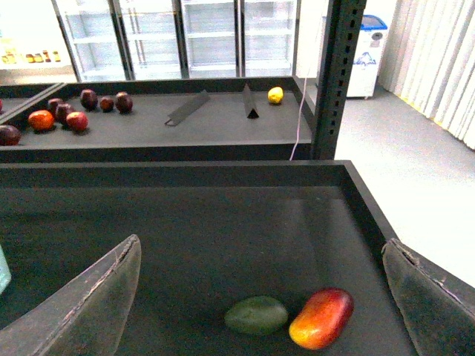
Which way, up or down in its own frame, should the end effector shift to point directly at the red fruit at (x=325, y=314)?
down
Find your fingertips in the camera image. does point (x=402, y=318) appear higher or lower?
lower
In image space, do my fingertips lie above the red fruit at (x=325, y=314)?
yes
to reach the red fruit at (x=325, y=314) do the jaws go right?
yes
